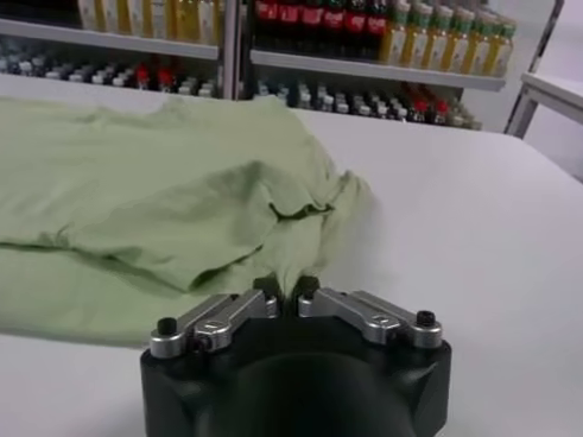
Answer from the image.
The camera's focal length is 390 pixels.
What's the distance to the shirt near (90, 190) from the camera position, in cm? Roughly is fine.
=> 31 cm
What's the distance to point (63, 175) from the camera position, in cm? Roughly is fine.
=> 33 cm
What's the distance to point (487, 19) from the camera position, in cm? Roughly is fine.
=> 125 cm
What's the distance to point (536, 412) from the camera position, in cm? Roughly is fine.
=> 20 cm
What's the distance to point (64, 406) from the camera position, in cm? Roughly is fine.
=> 17 cm
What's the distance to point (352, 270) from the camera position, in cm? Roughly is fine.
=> 28 cm
